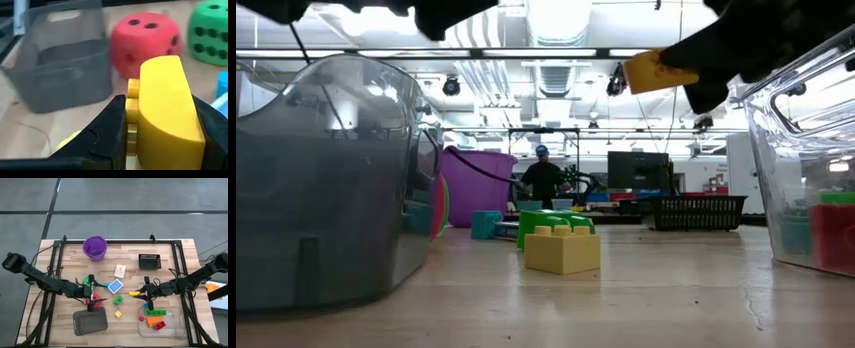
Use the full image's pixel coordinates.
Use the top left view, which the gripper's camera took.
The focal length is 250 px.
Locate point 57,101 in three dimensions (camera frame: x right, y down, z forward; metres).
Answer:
(-0.073, 0.022, 0.341)

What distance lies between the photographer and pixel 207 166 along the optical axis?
7.2cm

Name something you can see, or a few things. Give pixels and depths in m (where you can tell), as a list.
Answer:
- yellow brick (165, 118): 0.082 m
- green die (220, 30): 0.332 m
- studs (132, 110): 0.090 m
- grey tray (60, 60)
- red die (145, 44): 0.319 m

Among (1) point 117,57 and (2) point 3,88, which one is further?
(2) point 3,88

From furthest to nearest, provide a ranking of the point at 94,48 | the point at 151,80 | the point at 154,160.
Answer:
the point at 94,48, the point at 151,80, the point at 154,160

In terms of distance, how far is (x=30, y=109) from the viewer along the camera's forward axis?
350 mm

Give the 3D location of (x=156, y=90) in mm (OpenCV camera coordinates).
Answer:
(16, 2, 97)

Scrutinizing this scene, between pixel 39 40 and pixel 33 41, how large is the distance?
12 millimetres

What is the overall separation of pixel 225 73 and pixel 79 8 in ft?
0.899

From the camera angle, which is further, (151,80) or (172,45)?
(172,45)

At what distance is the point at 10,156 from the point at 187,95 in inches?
10.64

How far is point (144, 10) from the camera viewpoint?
56.2 cm

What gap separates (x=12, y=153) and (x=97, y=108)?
0.375 ft

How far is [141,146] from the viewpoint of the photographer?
0.088 meters

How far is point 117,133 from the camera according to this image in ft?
0.239

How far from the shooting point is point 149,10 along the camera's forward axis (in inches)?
21.95

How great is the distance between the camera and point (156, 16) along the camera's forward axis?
354mm

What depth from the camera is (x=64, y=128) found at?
32.8cm
